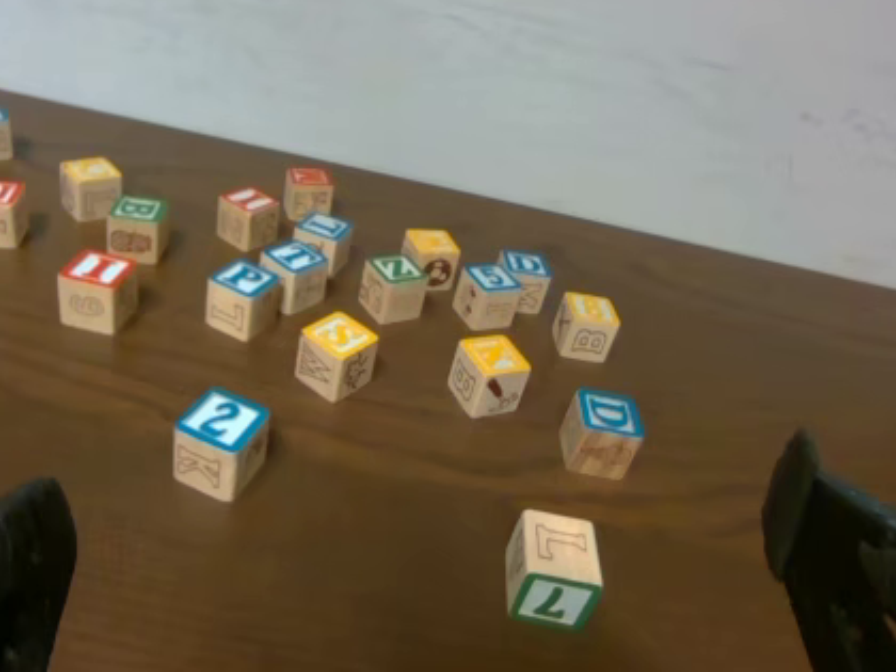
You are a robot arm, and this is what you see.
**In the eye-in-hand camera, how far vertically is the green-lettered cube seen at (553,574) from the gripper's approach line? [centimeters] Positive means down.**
13.7

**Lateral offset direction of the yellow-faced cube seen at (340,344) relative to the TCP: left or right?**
left

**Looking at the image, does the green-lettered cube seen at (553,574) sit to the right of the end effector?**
yes

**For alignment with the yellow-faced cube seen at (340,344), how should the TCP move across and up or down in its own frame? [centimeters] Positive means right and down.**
(-3.7, 10.1)

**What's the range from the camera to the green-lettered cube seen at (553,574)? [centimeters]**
26.0

